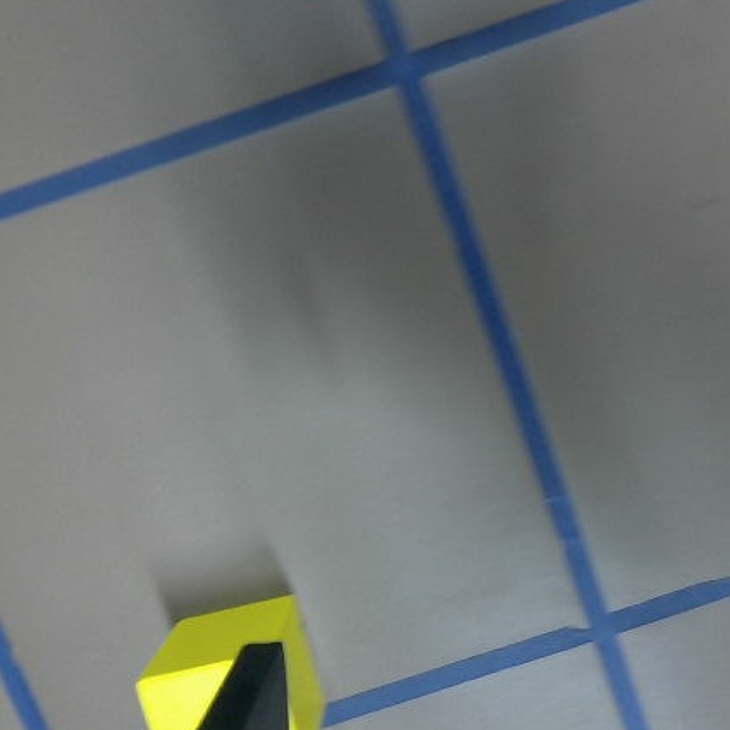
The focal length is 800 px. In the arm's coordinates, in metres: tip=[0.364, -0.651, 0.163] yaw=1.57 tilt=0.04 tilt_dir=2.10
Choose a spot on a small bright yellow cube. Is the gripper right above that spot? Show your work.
Small bright yellow cube: pixel (188, 668)
Going straight down, the gripper lands at: (482, 474)
Gap right in the picture ≈ -0.108 m
Gap up in the picture ≈ -0.057 m
Picture right, in the arm's axes = (cos(yaw), sin(yaw)) = (cos(1.57), sin(1.57)) = (0.001, 1.000)
Picture up, in the arm's axes = (-sin(yaw), cos(yaw)) = (-1.000, 0.001)
Move = gap right × picture right + gap up × picture up = -0.108 × (0.001, 1.000) + (-0.057) × (-1.000, 0.001) = (0.057, -0.108) m
Goal = tip + move = (0.364, -0.651) + (0.057, -0.108) = (0.421, -0.759) m
Distance to move = √(0.057² + (-0.108)²) = 0.122 m
Lined up (within 0.02 m)? 0.122 ≥ 0.02, so no
